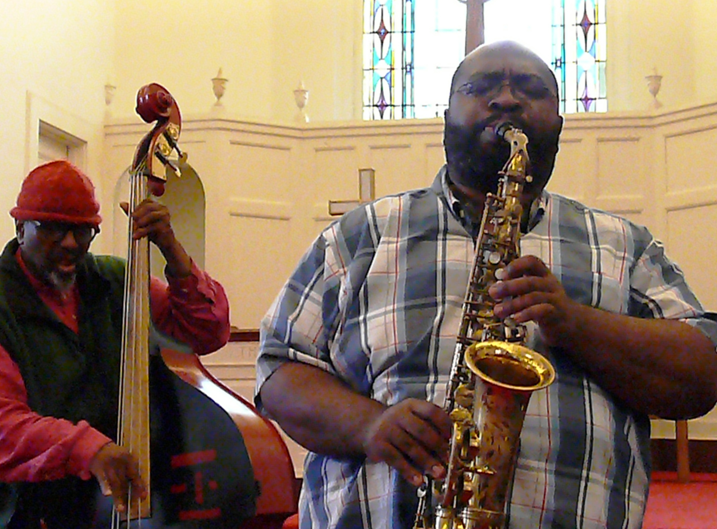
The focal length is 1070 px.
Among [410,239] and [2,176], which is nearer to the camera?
[410,239]

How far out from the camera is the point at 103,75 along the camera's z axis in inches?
327

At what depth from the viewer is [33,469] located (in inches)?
85.5

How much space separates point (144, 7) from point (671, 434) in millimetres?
5172

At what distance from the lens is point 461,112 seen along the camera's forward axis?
1501mm

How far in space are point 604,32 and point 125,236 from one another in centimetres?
413

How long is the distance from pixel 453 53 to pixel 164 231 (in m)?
6.86

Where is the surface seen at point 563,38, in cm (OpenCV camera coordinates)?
(167, -184, 878)

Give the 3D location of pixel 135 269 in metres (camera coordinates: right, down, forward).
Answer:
(-0.50, 0.01, 2.40)

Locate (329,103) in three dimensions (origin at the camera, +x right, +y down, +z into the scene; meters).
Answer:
(-0.23, -1.31, 8.79)

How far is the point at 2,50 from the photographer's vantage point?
21.8ft

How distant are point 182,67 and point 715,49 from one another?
412cm

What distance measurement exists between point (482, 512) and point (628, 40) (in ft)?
25.3

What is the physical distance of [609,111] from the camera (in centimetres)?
778

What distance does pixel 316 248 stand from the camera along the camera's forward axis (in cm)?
156

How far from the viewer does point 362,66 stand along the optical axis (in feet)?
29.4

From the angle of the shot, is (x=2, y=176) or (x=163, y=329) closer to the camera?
(x=163, y=329)

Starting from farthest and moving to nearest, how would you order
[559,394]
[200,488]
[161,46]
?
[161,46] > [200,488] > [559,394]

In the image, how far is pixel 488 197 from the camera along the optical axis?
57.3 inches

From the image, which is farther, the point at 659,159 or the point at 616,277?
the point at 659,159

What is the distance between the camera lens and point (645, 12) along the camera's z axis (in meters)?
8.43

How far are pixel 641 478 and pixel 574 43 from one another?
7.72 meters

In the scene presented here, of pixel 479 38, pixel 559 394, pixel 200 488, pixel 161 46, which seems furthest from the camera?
pixel 161 46
